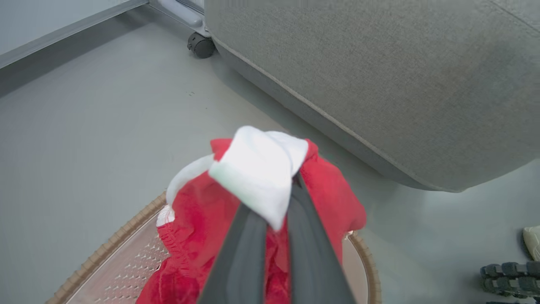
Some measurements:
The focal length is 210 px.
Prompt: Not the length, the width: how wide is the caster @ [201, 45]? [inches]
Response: 2.4in.

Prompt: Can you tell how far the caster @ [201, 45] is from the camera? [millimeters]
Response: 491mm.

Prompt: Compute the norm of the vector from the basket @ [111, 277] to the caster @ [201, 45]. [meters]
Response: 0.475m.

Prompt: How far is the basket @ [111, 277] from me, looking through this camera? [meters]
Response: 0.188m.

